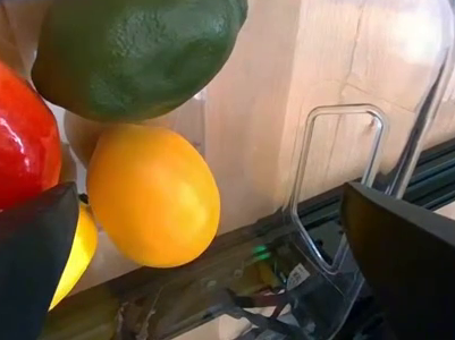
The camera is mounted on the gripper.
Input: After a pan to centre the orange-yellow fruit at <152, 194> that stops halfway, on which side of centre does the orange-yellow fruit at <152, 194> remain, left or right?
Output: left
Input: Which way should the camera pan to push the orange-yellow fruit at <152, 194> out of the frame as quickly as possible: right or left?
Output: right
